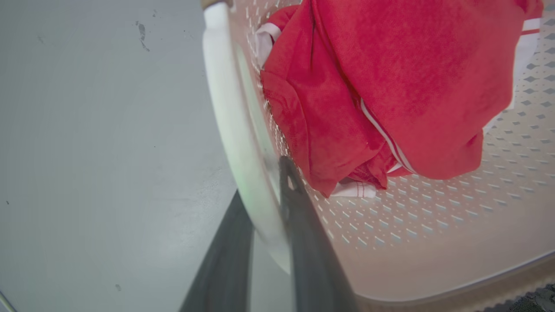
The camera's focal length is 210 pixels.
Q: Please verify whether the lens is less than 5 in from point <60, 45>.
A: Nope
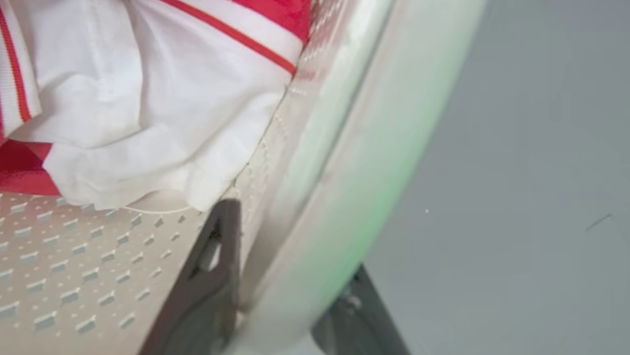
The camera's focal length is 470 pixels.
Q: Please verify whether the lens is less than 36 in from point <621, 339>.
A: Yep
